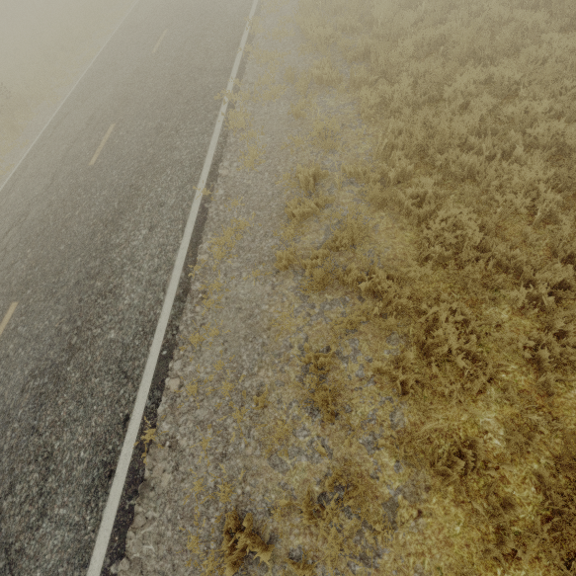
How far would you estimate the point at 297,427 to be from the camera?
4161 mm

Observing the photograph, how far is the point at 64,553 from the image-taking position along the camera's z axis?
13.4ft

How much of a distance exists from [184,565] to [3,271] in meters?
7.26

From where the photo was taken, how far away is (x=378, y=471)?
372cm

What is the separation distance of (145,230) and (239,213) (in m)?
2.03

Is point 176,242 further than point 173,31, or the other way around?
point 173,31

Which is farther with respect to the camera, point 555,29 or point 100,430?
point 555,29

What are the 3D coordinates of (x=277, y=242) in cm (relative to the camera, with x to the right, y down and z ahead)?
(-20, -83, 572)

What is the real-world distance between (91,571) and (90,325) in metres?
3.47

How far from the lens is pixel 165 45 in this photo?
439 inches

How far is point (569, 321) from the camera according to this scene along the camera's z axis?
3862mm

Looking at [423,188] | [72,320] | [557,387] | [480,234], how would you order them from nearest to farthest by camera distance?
[557,387] → [480,234] → [423,188] → [72,320]

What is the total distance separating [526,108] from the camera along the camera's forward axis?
558cm

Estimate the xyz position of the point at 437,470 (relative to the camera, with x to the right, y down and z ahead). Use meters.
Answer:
(1.69, 2.06, 3.64)

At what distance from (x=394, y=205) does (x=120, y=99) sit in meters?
9.73

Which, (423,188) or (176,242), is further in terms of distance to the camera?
(176,242)

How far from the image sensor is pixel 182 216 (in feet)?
21.5

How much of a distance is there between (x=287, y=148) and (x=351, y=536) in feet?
22.1

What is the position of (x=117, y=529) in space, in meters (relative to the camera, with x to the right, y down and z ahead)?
(-2.15, 3.03, 4.10)

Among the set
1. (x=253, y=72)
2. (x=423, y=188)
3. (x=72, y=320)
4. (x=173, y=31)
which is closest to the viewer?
(x=423, y=188)

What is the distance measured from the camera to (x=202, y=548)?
12.6ft

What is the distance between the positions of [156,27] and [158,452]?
1547cm

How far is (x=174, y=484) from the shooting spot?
4.27 metres
